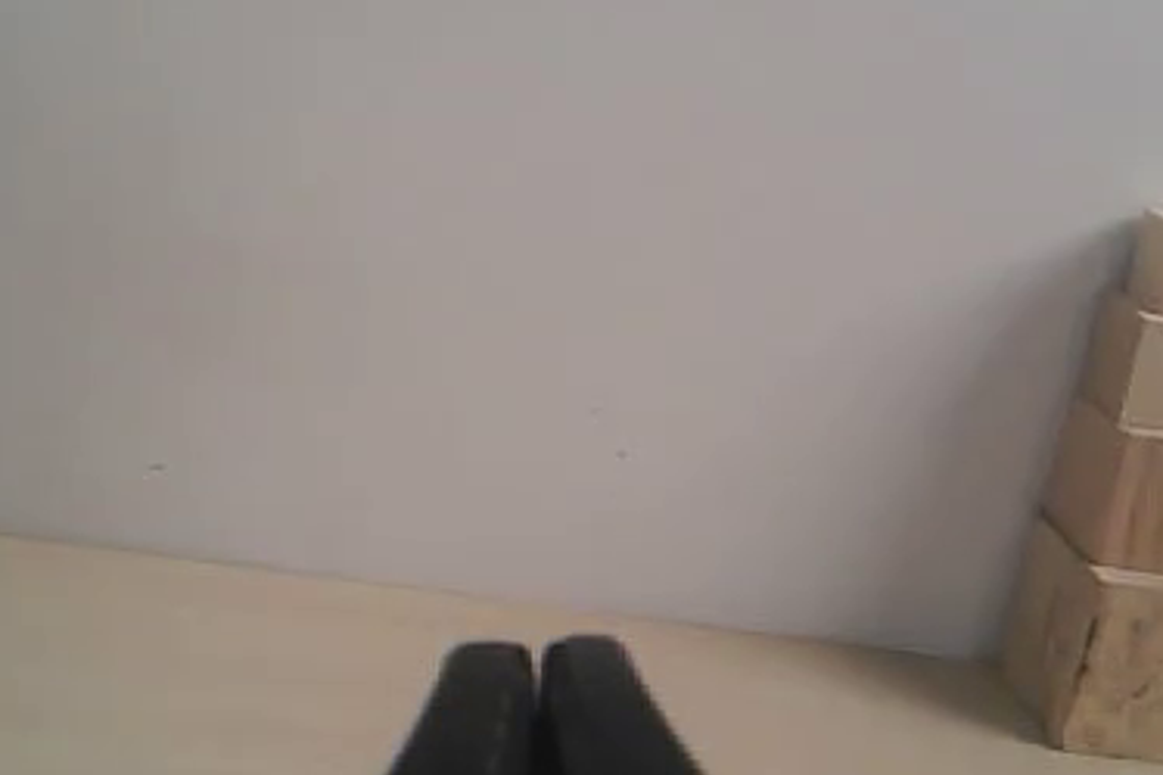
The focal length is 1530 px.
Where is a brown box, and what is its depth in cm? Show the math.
Location: (1133, 664)
Edges: (1100, 750), (1157, 575)
Apparent size = sqrt((1157 - 1100)^2 + (750 - 575)^2) = 184 px
True size ≈ 8.1 cm
Distance from the camera = focal length * true size / apparent size = 1530 * 8.1 / 184 = 67.4 cm
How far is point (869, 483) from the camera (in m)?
0.700
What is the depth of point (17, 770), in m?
0.530
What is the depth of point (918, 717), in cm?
66.7
